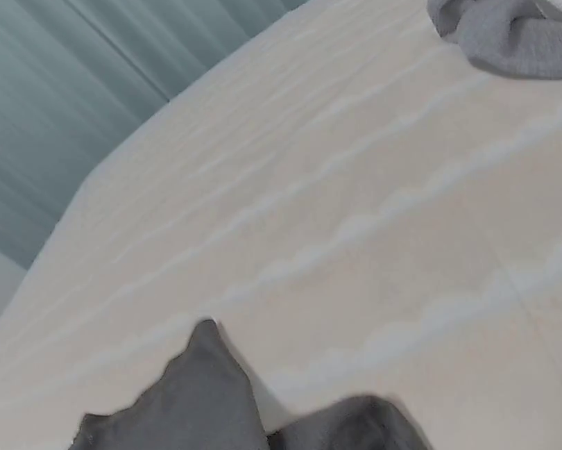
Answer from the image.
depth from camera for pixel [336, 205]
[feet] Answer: 0.7
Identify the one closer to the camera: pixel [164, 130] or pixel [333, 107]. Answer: pixel [333, 107]
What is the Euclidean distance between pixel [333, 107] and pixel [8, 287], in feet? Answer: 8.2
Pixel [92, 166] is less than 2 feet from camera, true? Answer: no
